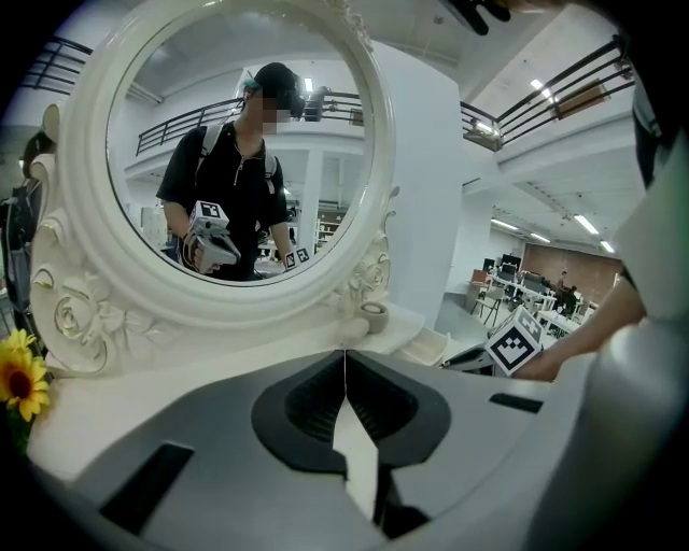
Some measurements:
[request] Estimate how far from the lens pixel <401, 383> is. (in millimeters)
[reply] I'd say 64 mm.
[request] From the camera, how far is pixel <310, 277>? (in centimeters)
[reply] 26.5 cm.
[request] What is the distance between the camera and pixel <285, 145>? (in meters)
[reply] Its depth is about 2.069 m.
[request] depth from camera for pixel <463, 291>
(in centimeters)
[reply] Depth: 340.2 cm.
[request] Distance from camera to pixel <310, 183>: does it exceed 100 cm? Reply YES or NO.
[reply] YES
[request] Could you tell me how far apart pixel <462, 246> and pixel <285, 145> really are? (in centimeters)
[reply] Looks like 397.5 cm.
